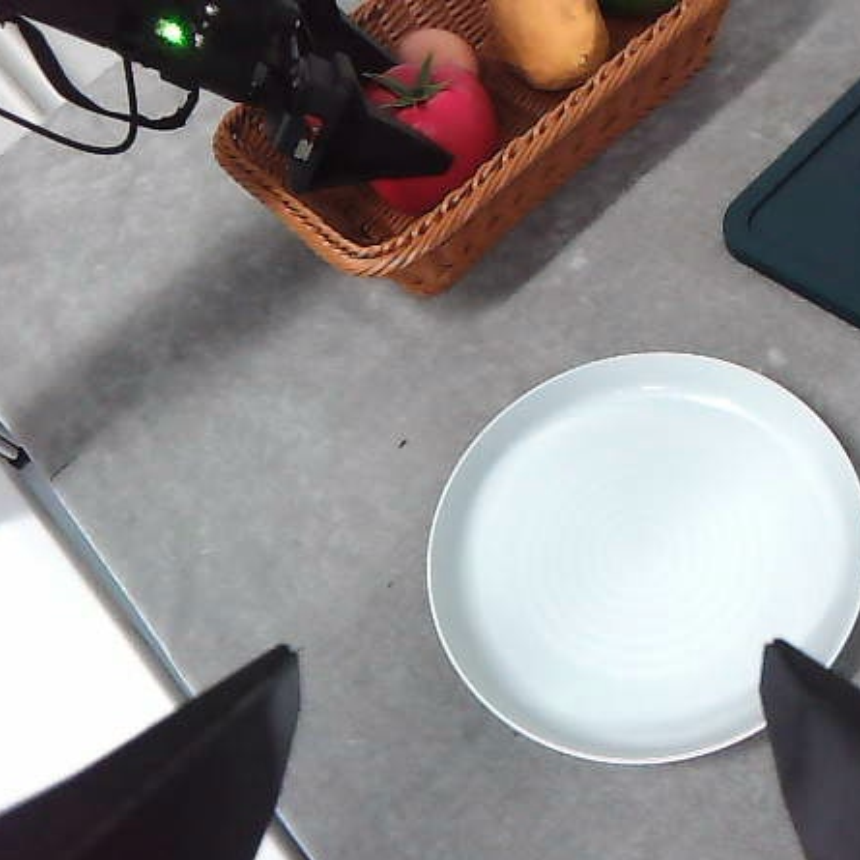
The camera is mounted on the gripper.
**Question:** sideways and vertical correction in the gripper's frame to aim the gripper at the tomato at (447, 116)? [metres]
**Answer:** 0.044 metres to the left / 0.075 metres up.

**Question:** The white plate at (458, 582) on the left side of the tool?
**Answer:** Yes.

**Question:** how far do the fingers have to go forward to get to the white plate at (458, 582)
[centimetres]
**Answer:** 23.7 centimetres.

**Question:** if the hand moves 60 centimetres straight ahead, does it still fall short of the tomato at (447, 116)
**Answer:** No.

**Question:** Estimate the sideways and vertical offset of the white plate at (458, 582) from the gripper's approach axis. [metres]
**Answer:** 0.032 metres to the left / 0.118 metres down.

